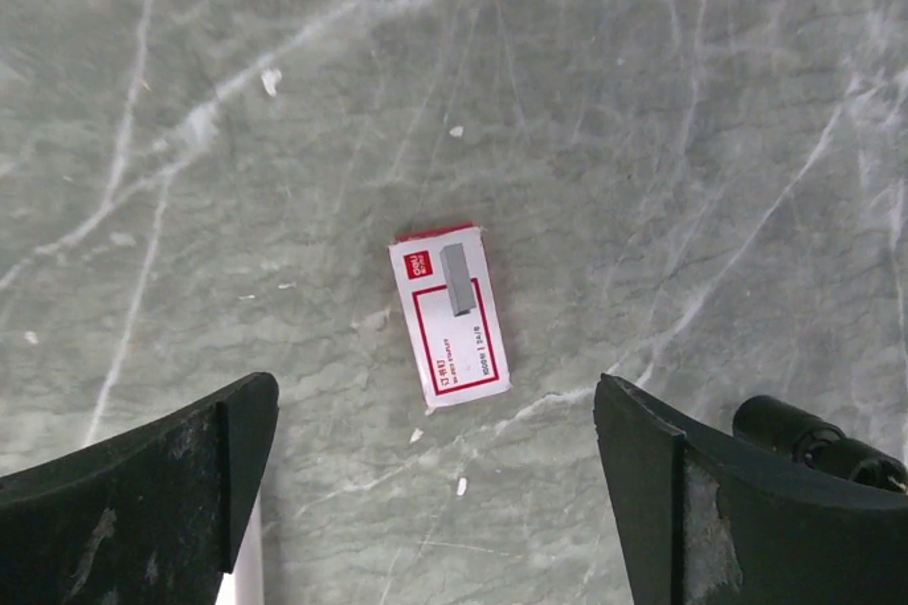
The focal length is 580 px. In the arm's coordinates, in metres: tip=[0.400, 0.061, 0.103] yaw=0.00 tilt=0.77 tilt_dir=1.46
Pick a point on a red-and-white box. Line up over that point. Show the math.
Red-and-white box: pixel (455, 336)
Where the gripper would land: (420, 339)
Gap right in the picture ~ 0.015 m
Gap up in the picture ~ 0.001 m
Picture right, in the arm's axes = (cos(yaw), sin(yaw)) = (cos(0.00), sin(0.00)) = (1.000, 0.000)
Picture up, in the arm's axes = (-sin(yaw), cos(yaw)) = (0.000, 1.000)
Move = gap right * picture right + gap up * picture up = 0.015 * (1.000, 0.000) + 0.001 * (0.000, 1.000) = (0.015, 0.001) m
Goal = tip + move = (0.400, 0.061) + (0.015, 0.001) = (0.415, 0.062) m
Length of the move = sqrt(0.015**2 + 0.001**2) = 0.015 m
Already lined up (within 0.02 m)? 0.015 < 0.02, so yes
